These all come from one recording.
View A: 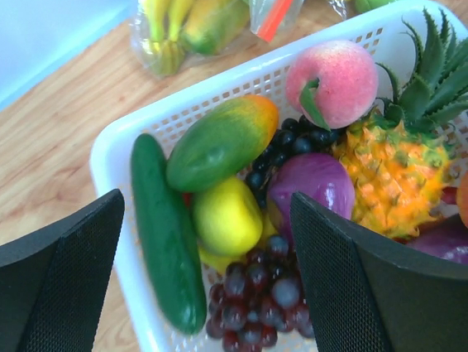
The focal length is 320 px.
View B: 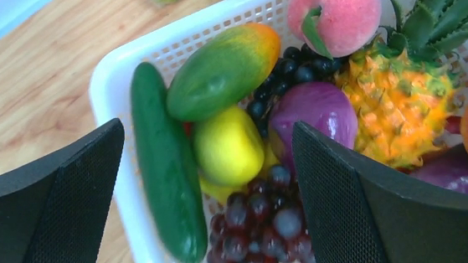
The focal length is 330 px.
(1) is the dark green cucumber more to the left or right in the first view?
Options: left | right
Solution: left
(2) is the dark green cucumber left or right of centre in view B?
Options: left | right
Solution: left
